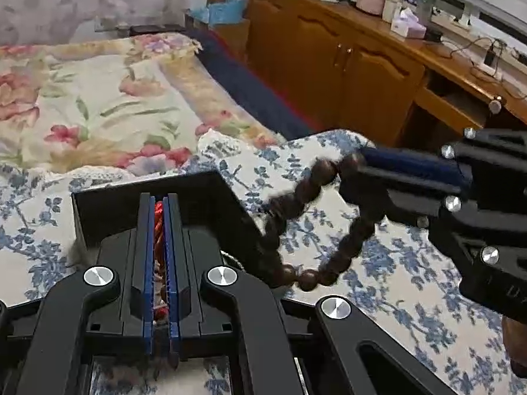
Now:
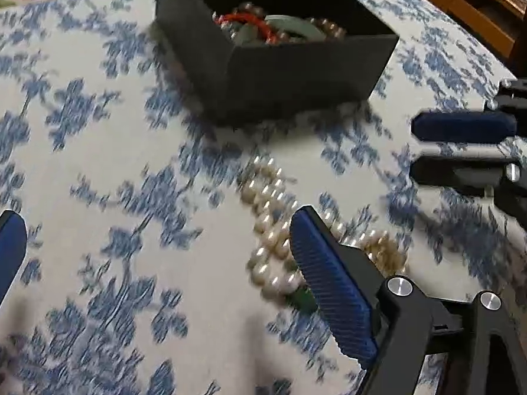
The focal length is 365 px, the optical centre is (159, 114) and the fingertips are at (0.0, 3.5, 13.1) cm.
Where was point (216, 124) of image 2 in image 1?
[115, 362]
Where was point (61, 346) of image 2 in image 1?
out of view
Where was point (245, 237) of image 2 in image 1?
out of view
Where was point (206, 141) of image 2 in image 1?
[104, 378]
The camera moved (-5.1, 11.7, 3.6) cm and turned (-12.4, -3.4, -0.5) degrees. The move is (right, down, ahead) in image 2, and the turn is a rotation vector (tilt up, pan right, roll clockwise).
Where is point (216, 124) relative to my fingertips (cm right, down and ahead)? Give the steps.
In image 1: (115, 362)
Lens distortion: too large to triangulate
Depth by eye ≈ 20.4 cm
Right of the camera = (x - centre x) * depth / focal length = (216 - 159) * 20.4 / 365 = 3.2 cm
Down from the camera = (y - centre y) * depth / focal length = (124 - 114) * 20.4 / 365 = 0.6 cm
From the fingertips = (right, down, depth) - fingertips = (3.2, 0.6, 20.4) - (0.0, 3.5, 13.1) = (3.2, -2.9, 7.3) cm
Is that point where the fingertips would close? no
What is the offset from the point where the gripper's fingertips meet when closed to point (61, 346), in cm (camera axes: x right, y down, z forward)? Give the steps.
In image 1: out of view, so can't triangulate
Depth by eye ≈ 11.7 cm
Right of the camera ≈ -3.8 cm
Down from the camera ≈ 9.0 cm
From the fingertips = (right, down, depth) - fingertips = (-3.8, 9.0, 11.7) - (0.0, 3.5, 13.1) = (-3.8, 5.5, -1.4) cm
Is that point where the fingertips would close? no
